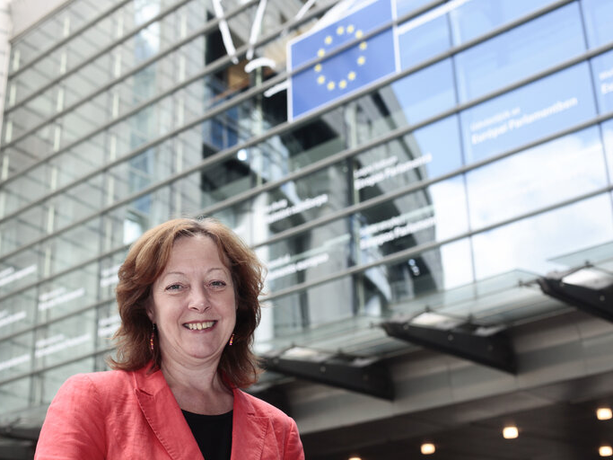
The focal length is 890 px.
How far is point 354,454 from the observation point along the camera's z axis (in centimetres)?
1575

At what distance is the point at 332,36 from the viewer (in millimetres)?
15717

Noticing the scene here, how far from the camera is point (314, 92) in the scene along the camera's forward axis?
617 inches

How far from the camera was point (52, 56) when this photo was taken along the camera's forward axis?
71.0 ft

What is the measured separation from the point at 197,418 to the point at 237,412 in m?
0.10

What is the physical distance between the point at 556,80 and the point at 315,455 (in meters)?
7.78

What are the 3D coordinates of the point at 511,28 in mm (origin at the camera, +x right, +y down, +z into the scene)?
(3084, -3037, 13432)

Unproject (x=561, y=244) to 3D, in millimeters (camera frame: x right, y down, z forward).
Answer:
(3348, 195, 11716)

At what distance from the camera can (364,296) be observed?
13.7m

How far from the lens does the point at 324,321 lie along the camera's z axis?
13863 mm

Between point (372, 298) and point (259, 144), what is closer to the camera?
point (372, 298)

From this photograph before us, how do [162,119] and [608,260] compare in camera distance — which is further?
[162,119]

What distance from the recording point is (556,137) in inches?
479

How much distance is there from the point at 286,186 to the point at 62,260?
6601 mm

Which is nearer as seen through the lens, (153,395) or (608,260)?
(153,395)

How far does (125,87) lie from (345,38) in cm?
634

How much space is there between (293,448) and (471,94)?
1194cm

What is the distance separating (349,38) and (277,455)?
45.3ft

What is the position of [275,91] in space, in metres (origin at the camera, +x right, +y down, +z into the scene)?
(-0.56, -2.54, 16.31)

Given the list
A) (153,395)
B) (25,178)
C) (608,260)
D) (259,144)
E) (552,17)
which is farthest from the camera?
(25,178)

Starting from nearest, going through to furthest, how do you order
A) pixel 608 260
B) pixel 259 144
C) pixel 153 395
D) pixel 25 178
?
pixel 153 395
pixel 608 260
pixel 259 144
pixel 25 178

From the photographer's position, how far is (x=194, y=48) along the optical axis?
18.5 m

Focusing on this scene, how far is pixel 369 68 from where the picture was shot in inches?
595
